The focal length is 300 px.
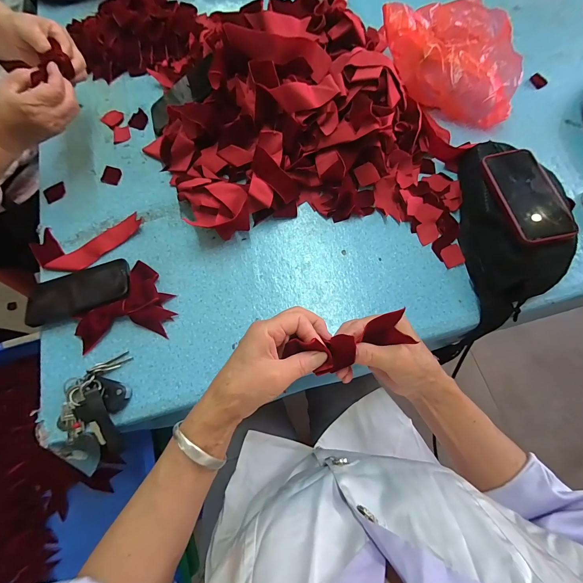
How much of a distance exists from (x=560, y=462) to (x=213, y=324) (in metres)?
1.347

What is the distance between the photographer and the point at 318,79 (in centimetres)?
48.3

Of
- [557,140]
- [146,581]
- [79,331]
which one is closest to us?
[146,581]

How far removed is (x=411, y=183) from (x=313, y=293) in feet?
0.863

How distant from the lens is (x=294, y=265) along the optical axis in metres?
0.486

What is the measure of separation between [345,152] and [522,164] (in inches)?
10.56

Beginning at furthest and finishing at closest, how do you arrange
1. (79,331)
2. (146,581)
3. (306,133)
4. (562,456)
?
(562,456) → (306,133) → (79,331) → (146,581)

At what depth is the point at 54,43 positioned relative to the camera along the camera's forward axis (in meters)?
0.455

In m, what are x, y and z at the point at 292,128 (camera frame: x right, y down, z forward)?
(0.002, -0.259, 0.482)

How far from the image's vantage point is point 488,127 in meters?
0.559

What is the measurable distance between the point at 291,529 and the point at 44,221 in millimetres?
587

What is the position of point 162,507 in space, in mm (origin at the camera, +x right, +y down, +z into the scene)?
(-109, 182, 257)

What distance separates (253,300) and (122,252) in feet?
0.742

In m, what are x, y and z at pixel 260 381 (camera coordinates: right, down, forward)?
(-0.028, 0.081, 0.271)

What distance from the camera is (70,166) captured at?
1.812ft

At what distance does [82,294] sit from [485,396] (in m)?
1.332

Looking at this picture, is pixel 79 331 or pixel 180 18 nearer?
pixel 79 331

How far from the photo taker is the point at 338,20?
497 mm

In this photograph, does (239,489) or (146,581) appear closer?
(146,581)

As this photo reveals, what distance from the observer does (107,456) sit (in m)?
0.584

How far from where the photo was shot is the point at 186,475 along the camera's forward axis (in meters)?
0.268

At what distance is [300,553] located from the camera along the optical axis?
214mm
